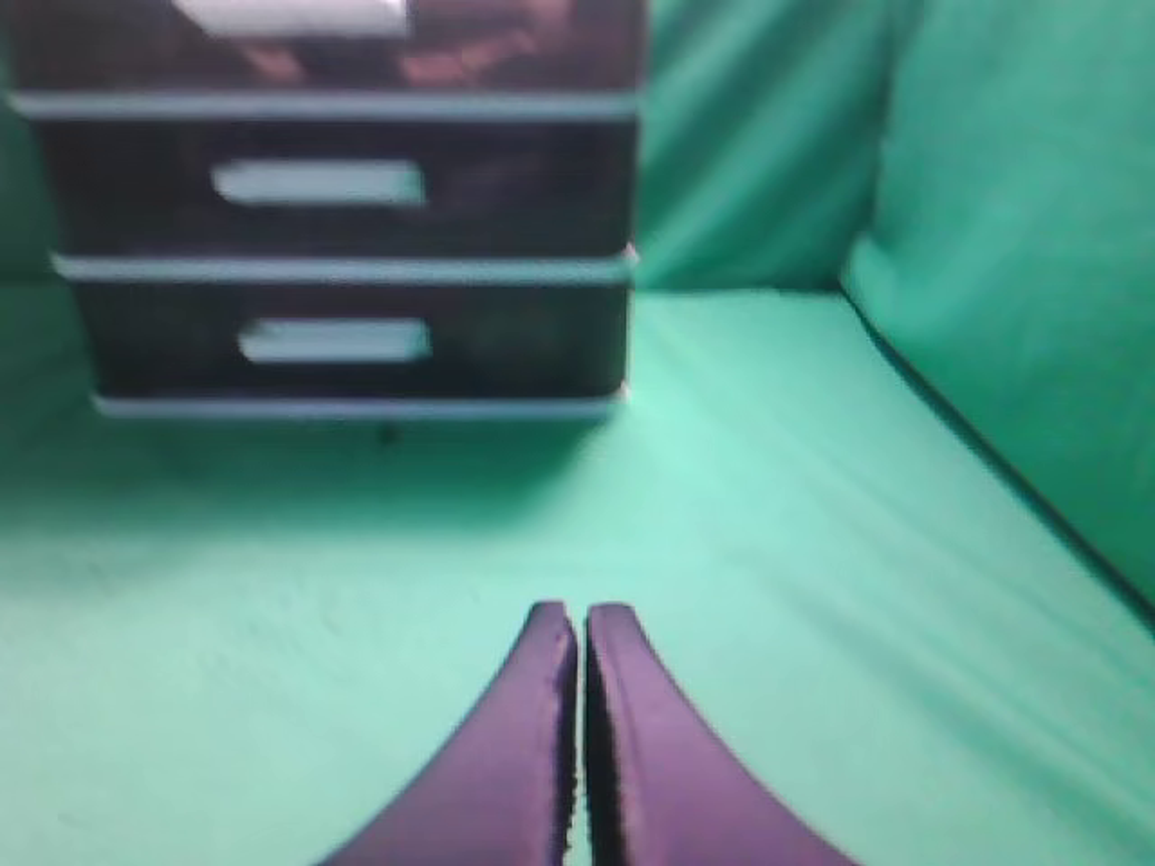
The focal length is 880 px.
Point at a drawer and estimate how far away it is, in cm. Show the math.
Position in the image: (199, 188)
Endpoints: (55, 189), (632, 189)
Size in pixels = 632 − 55 = 577 px
Actual size ≈ 31.4 cm
Depth = focal length × actual size ÷ size in pixels = 880 × 31.4 ÷ 577 = 47.9 cm
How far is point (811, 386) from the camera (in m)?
0.55
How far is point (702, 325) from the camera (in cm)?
62.9
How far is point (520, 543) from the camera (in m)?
0.42
